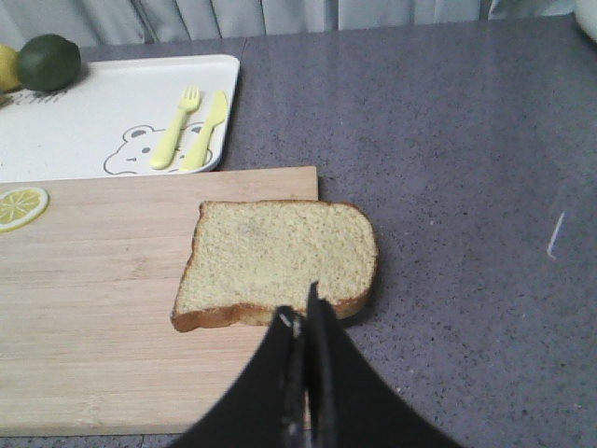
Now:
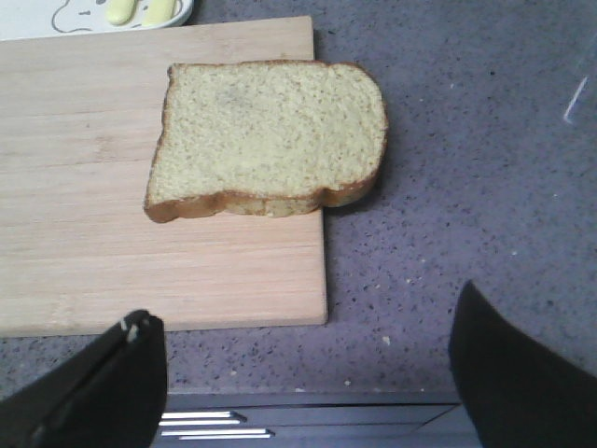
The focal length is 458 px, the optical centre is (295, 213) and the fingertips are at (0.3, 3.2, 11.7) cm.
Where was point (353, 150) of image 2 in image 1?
[349, 272]
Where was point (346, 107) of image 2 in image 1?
[343, 237]
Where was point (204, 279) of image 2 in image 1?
[218, 383]
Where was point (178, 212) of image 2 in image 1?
[199, 322]
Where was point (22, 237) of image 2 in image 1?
[61, 343]
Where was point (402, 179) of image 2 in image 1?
[392, 299]
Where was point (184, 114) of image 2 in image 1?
[210, 240]
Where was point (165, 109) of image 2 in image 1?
[195, 236]
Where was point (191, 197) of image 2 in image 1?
[212, 308]
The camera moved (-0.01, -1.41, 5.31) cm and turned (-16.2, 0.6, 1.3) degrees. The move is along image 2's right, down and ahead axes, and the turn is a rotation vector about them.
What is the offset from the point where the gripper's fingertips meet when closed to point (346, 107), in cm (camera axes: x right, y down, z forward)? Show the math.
Match in image 1: (343, 237)
Lens distortion: small
Corrected for the turn = (343, 237) rotated by (16.2, -0.6, -1.3) degrees = (338, 105)
Shift in x = 338 - 346 = -8 px, too small to triangulate
Estimated depth ≈ 28.4 cm
Right of the camera = (x - centre x) × depth / focal length = (346 - 295) × 28.4 / 458 = 3.2 cm
Down from the camera = (y - centre y) × depth / focal length = (107 - 213) × 28.4 / 458 = -6.6 cm
From the fingertips = (right, down, depth) - fingertips = (3.2, -6.6, 28.4) - (0.3, 3.2, 11.7) = (2.9, -9.8, 16.7) cm
Would closing now pinch that exact spot? no
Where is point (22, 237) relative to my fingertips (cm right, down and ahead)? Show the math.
Match in image 1: (61, 343)
Lens distortion: small
Corrected for the turn = (61, 343) rotated by (16.2, -0.6, -1.3) degrees = (66, 216)
Shift in x = 66 - 22 = 44 px
Pixels from centre = 66 - 295 = -229 px
Depth = (focal length × move right - pixels from centre × move ahead) / shift = (458 × (-0.01) - (-229) × 5.31) / 44 = (-4.58 - (-1215.99)) / 44 = 1211.41 / 44 = 27.5 cm
Right of the camera ≈ -16.2 cm
Down from the camera ≈ 1.5 cm
From the fingertips = (right, down, depth) - fingertips = (-16.2, 1.5, 27.5) - (0.3, 3.2, 11.7) = (-16.5, -1.7, 15.8) cm
Would closing now pinch that exact spot? no
